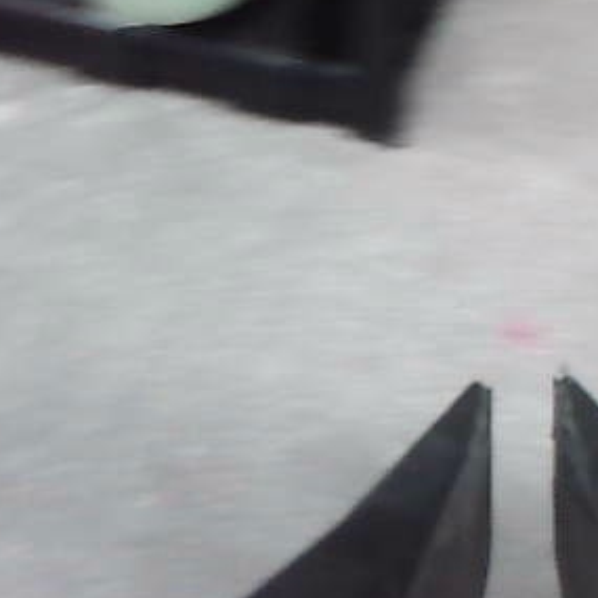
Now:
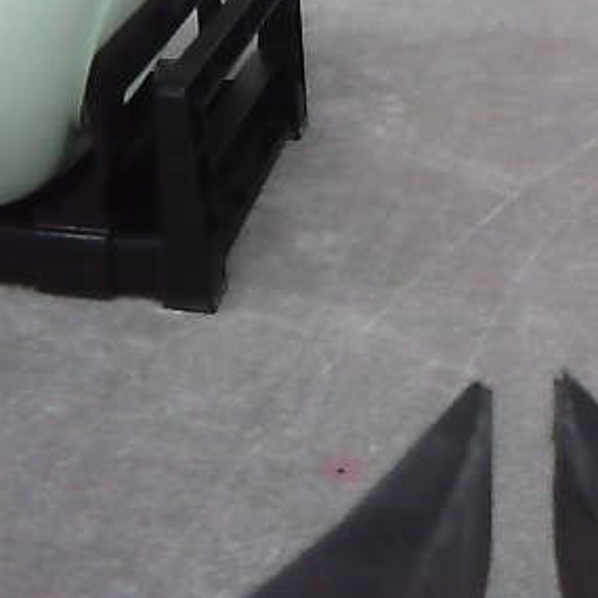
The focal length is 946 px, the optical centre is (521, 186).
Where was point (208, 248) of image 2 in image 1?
[397, 86]
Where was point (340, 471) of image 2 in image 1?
[518, 334]
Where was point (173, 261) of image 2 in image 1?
[361, 95]
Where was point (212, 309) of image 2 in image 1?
[398, 146]
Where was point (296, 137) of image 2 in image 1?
out of view
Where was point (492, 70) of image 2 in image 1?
out of view
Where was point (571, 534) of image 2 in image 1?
on the gripper
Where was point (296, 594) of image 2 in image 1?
on the gripper
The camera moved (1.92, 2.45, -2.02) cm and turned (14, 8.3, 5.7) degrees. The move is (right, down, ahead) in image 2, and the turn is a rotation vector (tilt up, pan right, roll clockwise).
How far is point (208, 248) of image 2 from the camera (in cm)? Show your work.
In image 1: (397, 86)
Lens distortion: small
Corrected for the turn = (397, 86) rotated by (-14, -8.3, -5.7) degrees = (254, 339)
Parallax in y = 339 - 248 = 91 px
Pixels from centre = 339 - 186 = 153 px
Depth = (focal length × move down - pixels from centre × move ahead) / parallax = (946 × 2.45 - 153 × (-2.02)) / 91 = (2317.7 - (-309.06)) / 91 = 2626.76 / 91 = 28.9 cm
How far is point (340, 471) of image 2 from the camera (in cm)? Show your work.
In image 1: (518, 334)
Lens distortion: small
Corrected for the turn = (518, 334) rotated by (-14, -8.3, -5.7) degrees = (402, 595)
Parallax in y = 595 - 471 = 124 px
Pixels from centre = 595 - 186 = 409 px
Depth = (focal length × move down - pixels from centre × move ahead) / parallax = (946 × 2.45 - 409 × (-2.02)) / 124 = (2317.7 - (-826.18)) / 124 = 3143.88 / 124 = 25.4 cm
